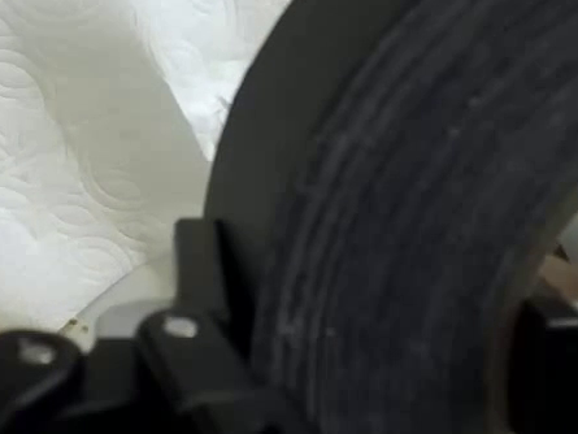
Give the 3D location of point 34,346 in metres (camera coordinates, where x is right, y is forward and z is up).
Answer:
(-0.032, 0.116, -0.016)

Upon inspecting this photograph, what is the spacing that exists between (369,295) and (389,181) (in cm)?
1.6

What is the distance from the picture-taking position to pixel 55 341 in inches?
4.71

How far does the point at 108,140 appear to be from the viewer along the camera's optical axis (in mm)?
442

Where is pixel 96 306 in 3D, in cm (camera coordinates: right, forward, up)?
(-9.5, 46.5, -4.4)

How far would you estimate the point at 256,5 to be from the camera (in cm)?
45.9

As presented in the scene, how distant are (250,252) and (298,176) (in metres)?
0.02

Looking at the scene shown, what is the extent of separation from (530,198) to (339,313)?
1.14 inches

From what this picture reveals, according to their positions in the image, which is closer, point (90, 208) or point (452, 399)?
point (452, 399)

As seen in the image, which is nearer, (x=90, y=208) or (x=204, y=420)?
(x=204, y=420)

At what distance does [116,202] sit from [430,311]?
0.34 metres

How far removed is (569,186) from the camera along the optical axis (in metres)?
0.13

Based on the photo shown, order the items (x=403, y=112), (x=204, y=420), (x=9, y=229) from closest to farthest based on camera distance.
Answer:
(x=204, y=420) < (x=403, y=112) < (x=9, y=229)

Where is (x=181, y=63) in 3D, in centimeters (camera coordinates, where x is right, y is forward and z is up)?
(-5.1, 44.0, 7.2)

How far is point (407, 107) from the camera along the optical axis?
0.393ft

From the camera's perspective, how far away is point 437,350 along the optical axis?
0.14m

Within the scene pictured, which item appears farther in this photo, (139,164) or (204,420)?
(139,164)

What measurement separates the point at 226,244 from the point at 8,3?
0.29 metres

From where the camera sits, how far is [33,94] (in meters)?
0.42

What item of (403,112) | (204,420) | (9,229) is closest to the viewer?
(204,420)

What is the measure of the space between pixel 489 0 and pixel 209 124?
1.131 ft

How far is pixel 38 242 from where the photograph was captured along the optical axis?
0.44 m

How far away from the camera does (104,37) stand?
1.375 ft
